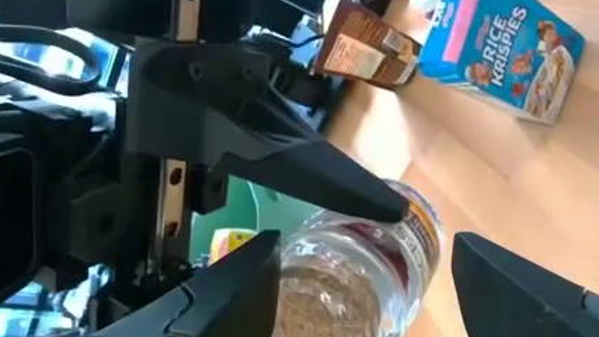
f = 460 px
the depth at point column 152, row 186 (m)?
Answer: Approximately 0.160 meters.
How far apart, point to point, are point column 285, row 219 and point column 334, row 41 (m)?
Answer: Approximately 0.204 meters.
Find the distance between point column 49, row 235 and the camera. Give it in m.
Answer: Approximately 0.149 meters.
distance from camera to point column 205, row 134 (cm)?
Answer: Approximately 13.0 centimeters.
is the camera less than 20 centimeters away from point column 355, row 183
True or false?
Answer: True.
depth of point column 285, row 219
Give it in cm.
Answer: Approximately 52.2 centimeters.
